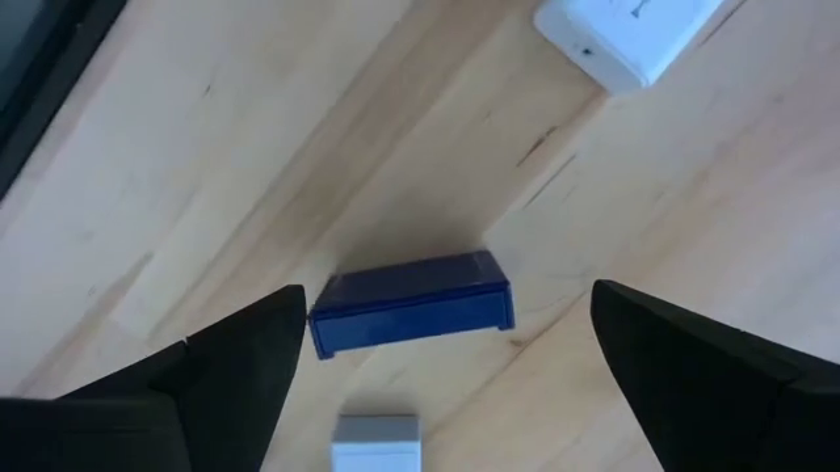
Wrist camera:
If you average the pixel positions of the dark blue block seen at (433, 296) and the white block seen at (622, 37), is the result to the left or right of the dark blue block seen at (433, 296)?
right
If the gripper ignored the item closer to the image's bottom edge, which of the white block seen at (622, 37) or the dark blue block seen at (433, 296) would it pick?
the white block
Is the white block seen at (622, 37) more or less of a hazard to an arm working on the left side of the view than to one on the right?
less
